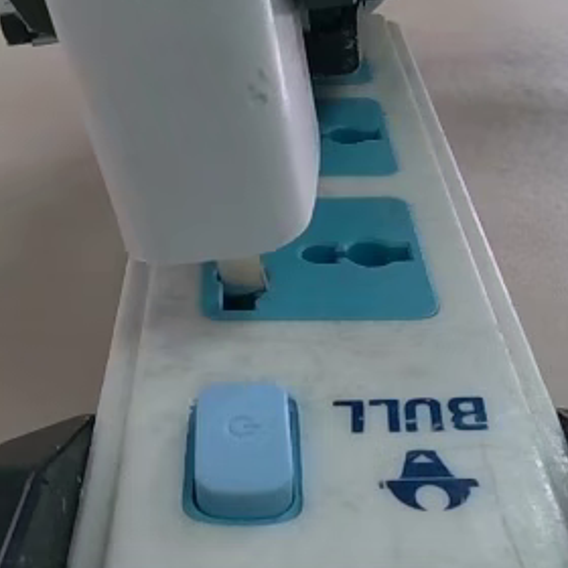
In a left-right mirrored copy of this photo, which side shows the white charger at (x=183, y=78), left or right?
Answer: right
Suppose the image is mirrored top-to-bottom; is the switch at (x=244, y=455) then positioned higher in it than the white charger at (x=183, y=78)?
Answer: yes
